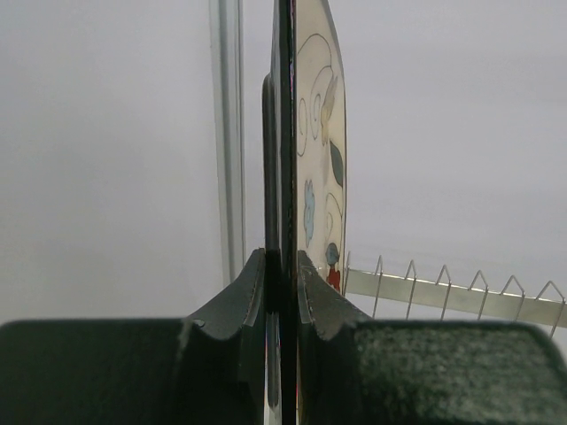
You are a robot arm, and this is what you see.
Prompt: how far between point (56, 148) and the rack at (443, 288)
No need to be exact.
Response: Around 0.51 m

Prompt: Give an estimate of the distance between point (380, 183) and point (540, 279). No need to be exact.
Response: Around 0.26 m

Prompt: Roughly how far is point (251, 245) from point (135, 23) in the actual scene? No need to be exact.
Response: Around 0.32 m

